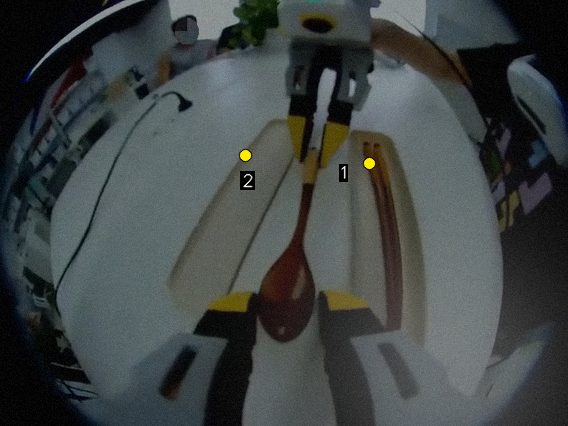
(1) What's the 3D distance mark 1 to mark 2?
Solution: 5.4 inches
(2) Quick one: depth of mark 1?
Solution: 7.0 inches
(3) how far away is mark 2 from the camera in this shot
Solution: 8.0 inches
